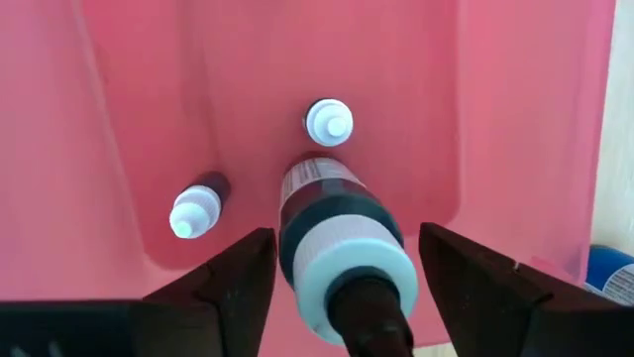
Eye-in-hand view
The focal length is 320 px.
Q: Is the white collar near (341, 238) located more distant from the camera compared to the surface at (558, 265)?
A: no
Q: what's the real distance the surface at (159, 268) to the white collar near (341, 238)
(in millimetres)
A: 121 millimetres or so.
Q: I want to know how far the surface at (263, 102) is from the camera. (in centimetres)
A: It's 14.7 centimetres away.
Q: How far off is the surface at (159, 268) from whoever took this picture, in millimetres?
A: It's 158 millimetres away.
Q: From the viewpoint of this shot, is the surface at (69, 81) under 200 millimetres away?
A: yes
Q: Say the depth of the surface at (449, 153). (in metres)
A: Somewhere near 0.162 metres.
